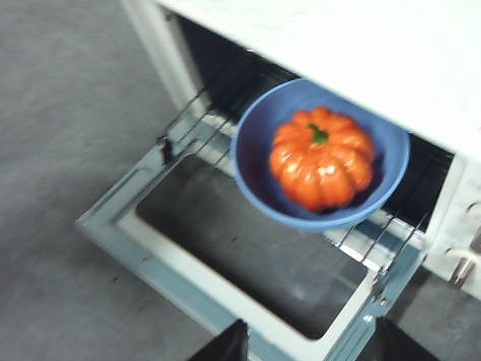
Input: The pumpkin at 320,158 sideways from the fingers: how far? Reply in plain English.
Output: Close to 0.8 cm to the right.
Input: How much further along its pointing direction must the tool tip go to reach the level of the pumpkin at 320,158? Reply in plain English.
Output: Approx. 22.9 cm.
